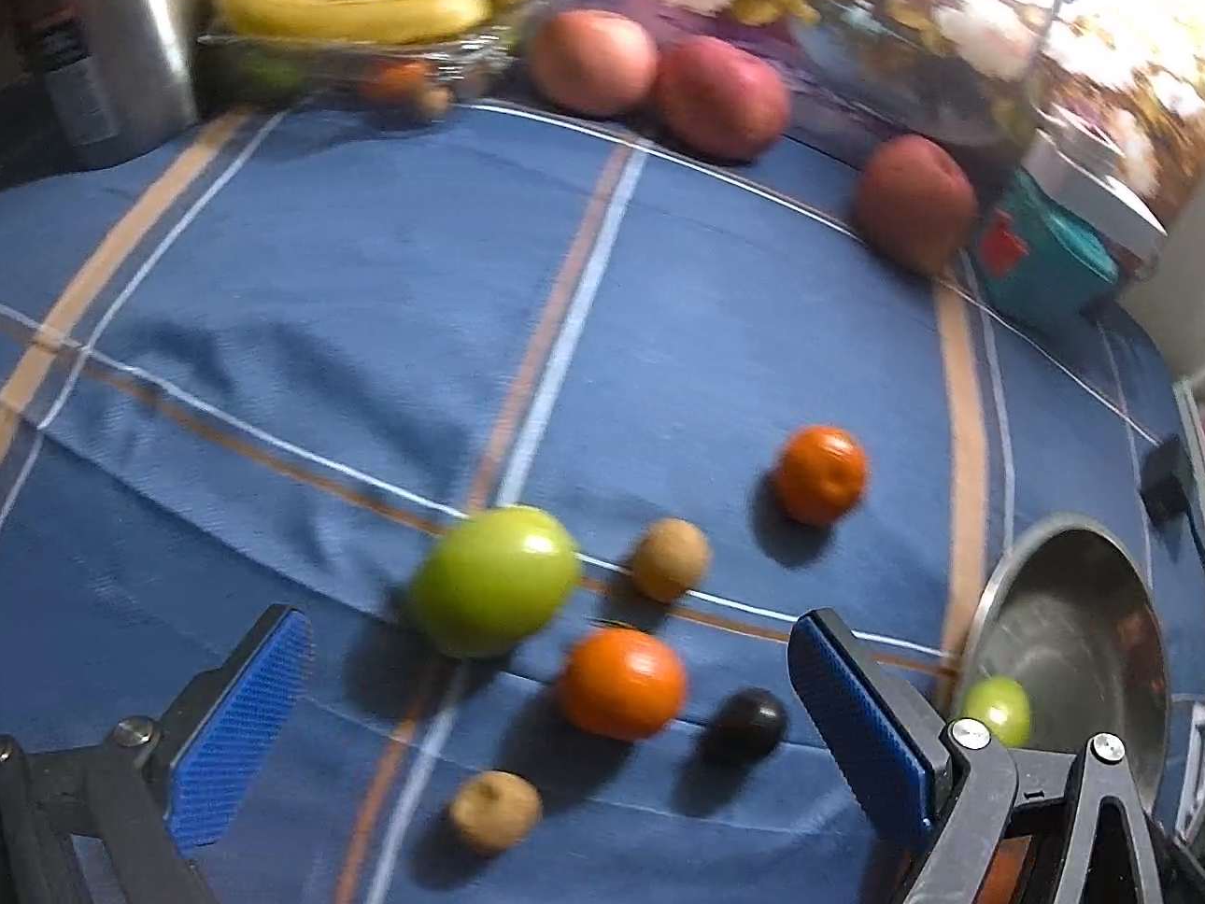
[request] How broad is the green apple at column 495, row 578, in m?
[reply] approx. 0.051 m
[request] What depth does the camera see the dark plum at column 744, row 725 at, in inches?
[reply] approx. 6.0 in
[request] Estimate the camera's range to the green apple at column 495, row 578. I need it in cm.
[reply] approx. 15.1 cm
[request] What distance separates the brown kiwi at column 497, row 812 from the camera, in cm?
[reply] approx. 13.5 cm
